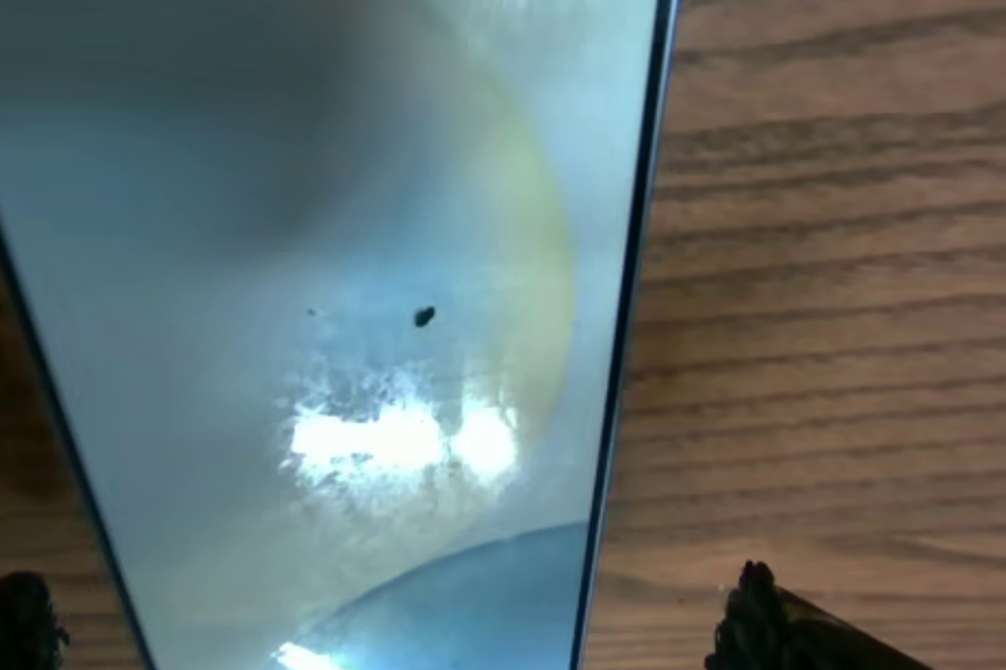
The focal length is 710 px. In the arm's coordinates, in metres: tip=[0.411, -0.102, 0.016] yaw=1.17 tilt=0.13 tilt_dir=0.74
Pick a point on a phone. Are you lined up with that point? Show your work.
Phone: at (315, 165)
Spot straight below the gripper: (385, 556)
Offset right in the picture: about -0.008 m
Offset up in the picture: about 0.059 m
Picture right, in the arm's axes = (cos(yaw), sin(yaw)) = (cos(1.17), sin(1.17)) = (0.390, 0.921)
Picture up, in the arm's axes = (-sin(yaw), cos(yaw)) = (-0.921, 0.390)
Move = offset right * picture right + offset up * picture up = -0.008 * (0.390, 0.921) + 0.059 * (-0.921, 0.390) = (-0.057, 0.016) m
New position = tip + move = (0.411, -0.102) + (-0.057, 0.016) = (0.354, -0.086) m
Distance to move = sqrt((-0.057)^2 + 0.016^2) = 0.059 m
Lined up (within 0.02 m)? 0.059 >= 0.02, so no
